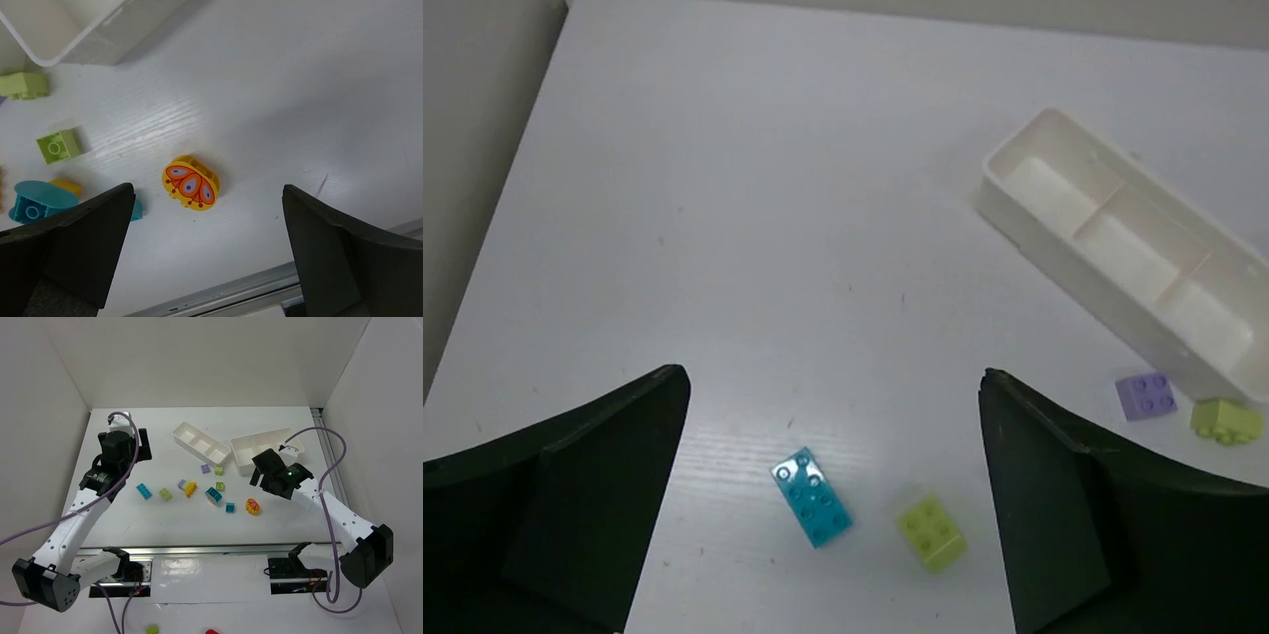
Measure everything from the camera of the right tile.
### width check, the lavender brick at 1148,394 vs 8 centimeters: is it wider
A. Yes B. No
B

### how wide the teal brick at 814,495 is?
A. 2 centimeters B. 3 centimeters
B

### How long is the teal brick at 814,495, as best you can tell?
A. 6 centimeters B. 3 centimeters
A

### How far back from the lens is the lavender brick at 1148,394?
A. 39 centimeters B. 25 centimeters C. 61 centimeters
A

